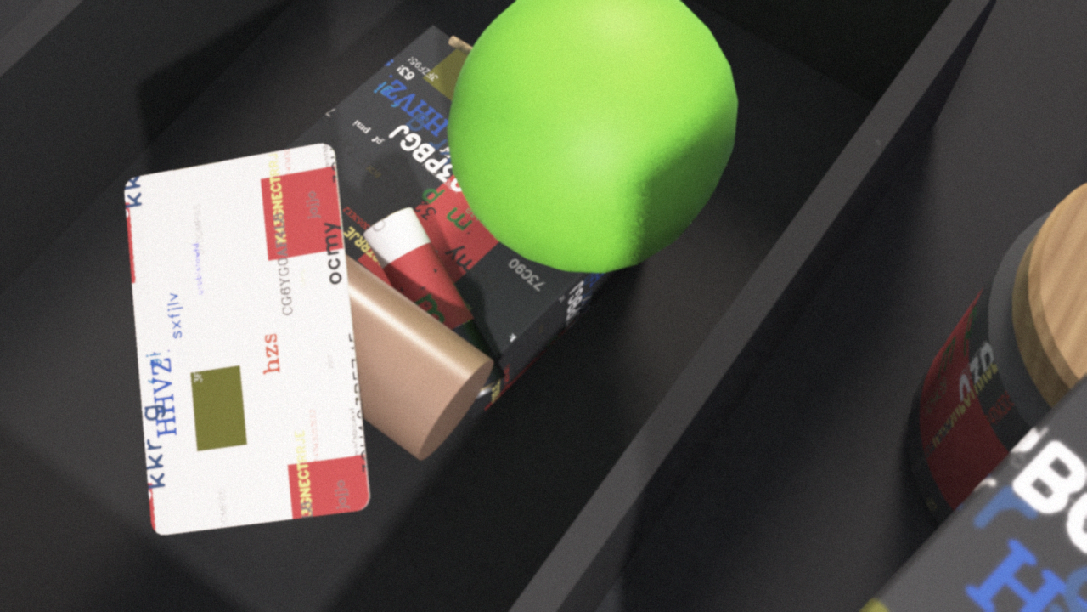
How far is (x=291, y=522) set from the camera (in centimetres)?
38.1

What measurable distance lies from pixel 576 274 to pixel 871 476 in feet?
0.331

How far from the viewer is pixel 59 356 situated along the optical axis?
1.313 feet

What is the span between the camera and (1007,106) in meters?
0.451

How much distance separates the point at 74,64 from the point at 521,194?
0.135 meters

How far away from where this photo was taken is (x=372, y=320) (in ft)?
1.088

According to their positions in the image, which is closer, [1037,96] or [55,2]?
[55,2]

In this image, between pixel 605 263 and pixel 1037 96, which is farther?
pixel 1037 96

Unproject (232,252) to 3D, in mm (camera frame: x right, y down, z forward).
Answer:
(-74, -13, 334)

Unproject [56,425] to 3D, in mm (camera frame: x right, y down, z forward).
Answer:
(-135, 33, 391)

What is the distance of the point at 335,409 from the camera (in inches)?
12.74

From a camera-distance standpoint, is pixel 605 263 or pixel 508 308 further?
pixel 508 308

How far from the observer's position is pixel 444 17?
1.498 ft

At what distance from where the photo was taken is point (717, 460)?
39.5cm

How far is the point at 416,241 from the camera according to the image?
357 mm

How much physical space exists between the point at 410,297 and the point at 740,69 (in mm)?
154

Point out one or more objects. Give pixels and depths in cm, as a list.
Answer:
- card (245, 342): 33.0 cm

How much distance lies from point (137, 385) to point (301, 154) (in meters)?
0.104
